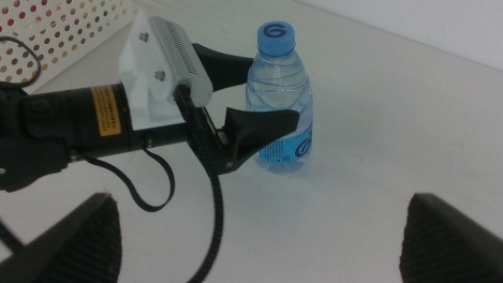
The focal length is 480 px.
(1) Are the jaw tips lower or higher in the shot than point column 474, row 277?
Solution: Higher
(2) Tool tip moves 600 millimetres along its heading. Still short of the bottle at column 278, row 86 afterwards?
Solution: Nope
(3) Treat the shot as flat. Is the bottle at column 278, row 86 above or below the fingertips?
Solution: Above
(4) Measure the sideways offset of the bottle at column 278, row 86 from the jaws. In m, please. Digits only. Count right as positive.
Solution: +0.028
